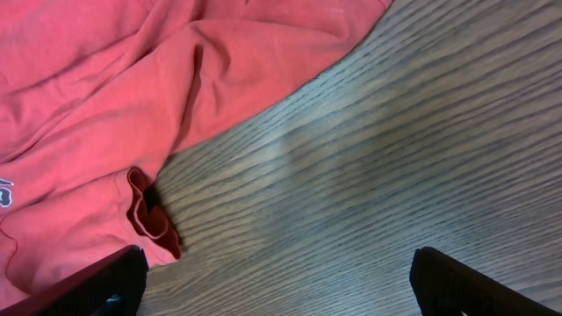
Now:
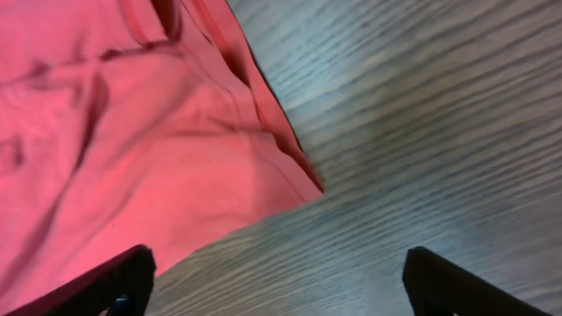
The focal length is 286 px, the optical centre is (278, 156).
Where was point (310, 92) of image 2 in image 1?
[319, 111]
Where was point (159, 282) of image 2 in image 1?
[177, 280]
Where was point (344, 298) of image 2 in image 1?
[348, 294]
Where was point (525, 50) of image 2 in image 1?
[502, 78]
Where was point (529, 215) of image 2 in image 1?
[509, 218]
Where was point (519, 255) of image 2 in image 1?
[502, 254]
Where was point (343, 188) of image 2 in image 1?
[348, 194]
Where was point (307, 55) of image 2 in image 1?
[317, 79]
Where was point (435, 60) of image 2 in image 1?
[426, 85]
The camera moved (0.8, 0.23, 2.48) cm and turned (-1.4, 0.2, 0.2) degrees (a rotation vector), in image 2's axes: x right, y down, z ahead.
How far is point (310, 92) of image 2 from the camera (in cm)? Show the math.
Same point in image 1: (319, 111)
Lens distortion: small
Corrected for the turn = (319, 111) rotated by (1.4, -0.2, -0.2) degrees = (318, 104)
Parallax in y = 104 - 92 = 12 px
Pixels from centre = 104 - 156 = -52 px
Depth = (focal length * move down - pixels from centre * move ahead) / parallax = (286 * 0.23 - (-52) * 2.48) / 12 = (65.78 - (-128.96)) / 12 = 194.74 / 12 = 16.2 cm
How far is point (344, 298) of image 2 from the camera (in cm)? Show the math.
Same point in image 1: (348, 294)
Lens distortion: small
Corrected for the turn = (348, 294) rotated by (1.4, -0.2, -0.2) degrees = (347, 285)
Parallax in y = 285 - 298 = -13 px
Pixels from centre = 285 - 156 = 129 px
Depth = (focal length * move down - pixels from centre * move ahead) / parallax = (286 * 0.23 - 129 * 2.48) / (-13) = (65.78 - 319.92) / (-13) = -254.14 / (-13) = 19.5 cm
